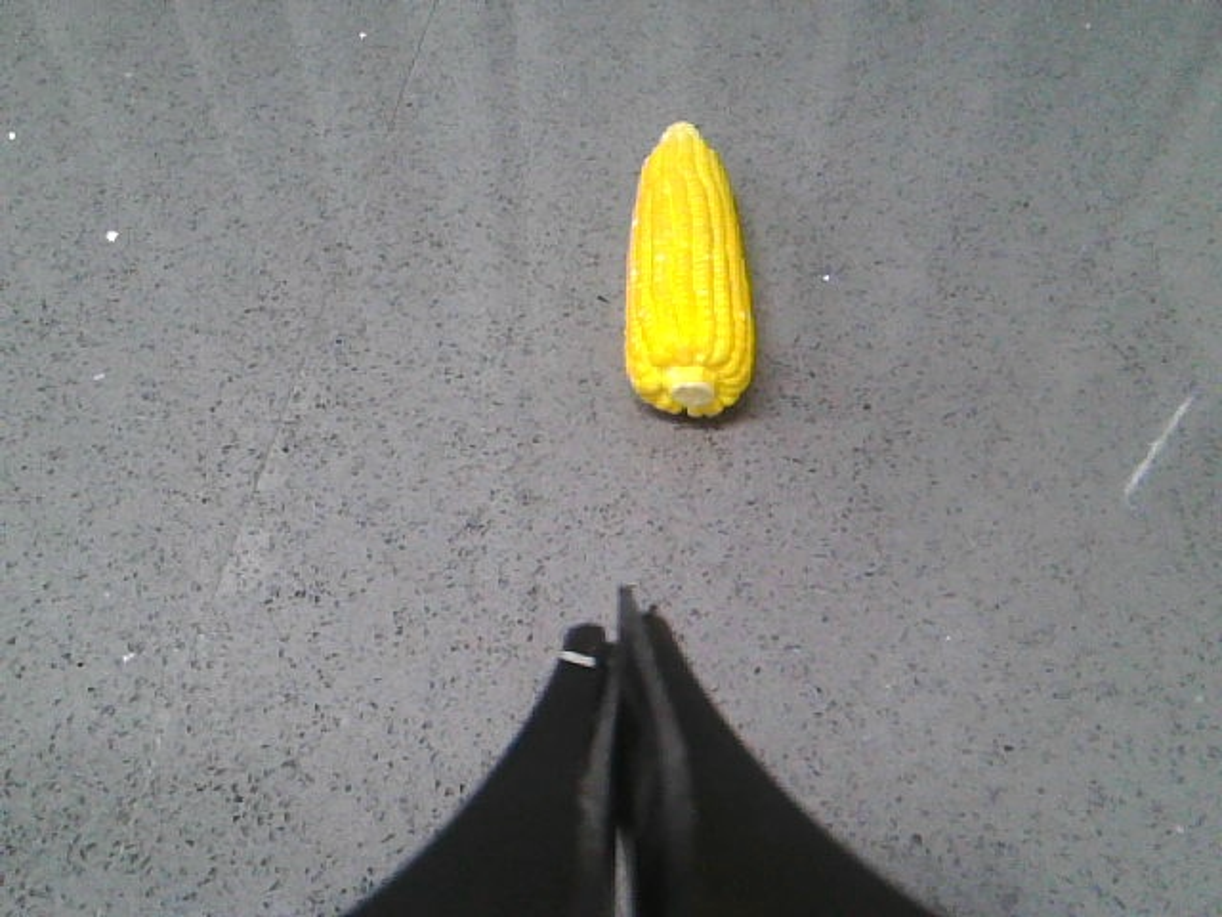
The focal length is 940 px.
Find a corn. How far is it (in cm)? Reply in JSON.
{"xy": [690, 325], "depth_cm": 35.6}
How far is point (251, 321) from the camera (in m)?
0.409
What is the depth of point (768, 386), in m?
0.395
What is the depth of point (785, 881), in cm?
6.4
